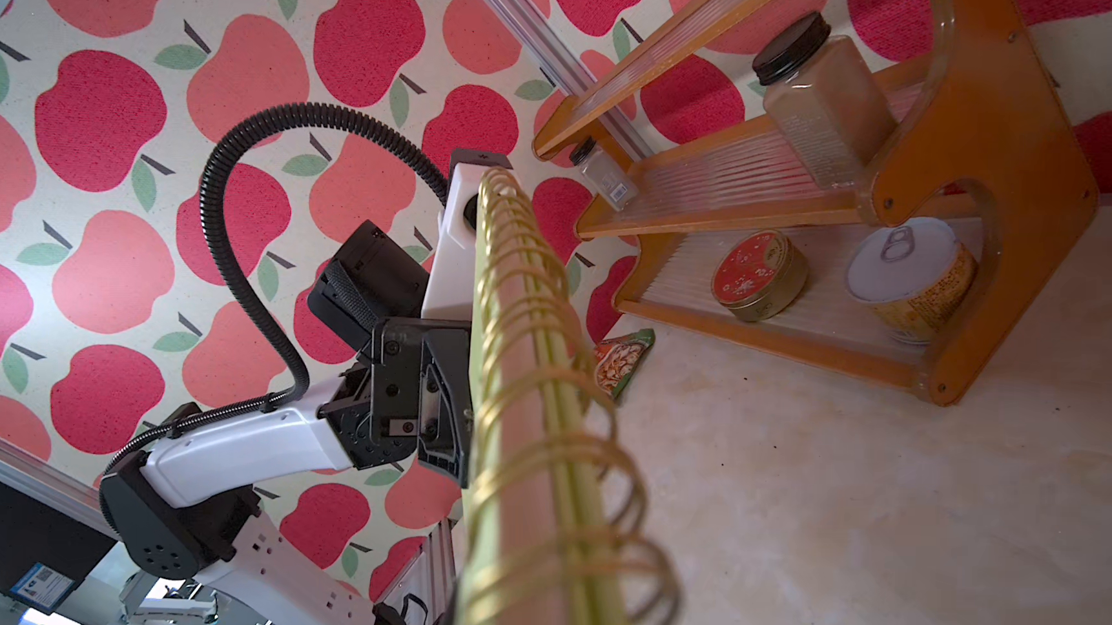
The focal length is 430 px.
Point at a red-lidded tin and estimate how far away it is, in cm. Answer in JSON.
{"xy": [762, 269], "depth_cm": 49.8}
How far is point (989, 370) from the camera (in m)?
0.31
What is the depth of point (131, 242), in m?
0.67
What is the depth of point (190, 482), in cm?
34.7
